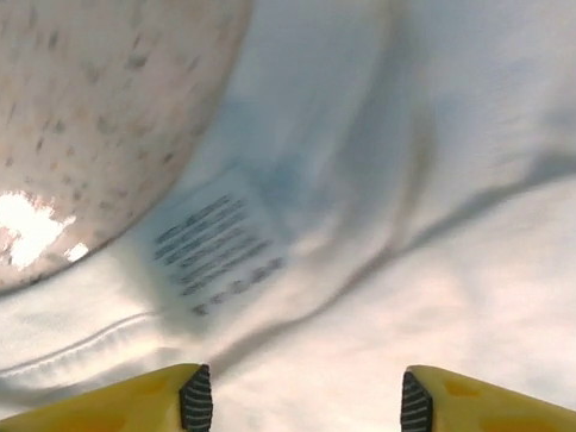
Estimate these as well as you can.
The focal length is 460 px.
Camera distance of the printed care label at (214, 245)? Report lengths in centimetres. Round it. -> Estimated at 12 cm.
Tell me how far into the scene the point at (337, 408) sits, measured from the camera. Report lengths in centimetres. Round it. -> Its depth is about 14 cm.
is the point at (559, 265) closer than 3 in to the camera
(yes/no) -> No
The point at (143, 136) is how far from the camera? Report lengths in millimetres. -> 105 mm.
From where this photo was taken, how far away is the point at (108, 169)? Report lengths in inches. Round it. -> I'd say 4 in.
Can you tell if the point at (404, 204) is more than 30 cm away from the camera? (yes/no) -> No
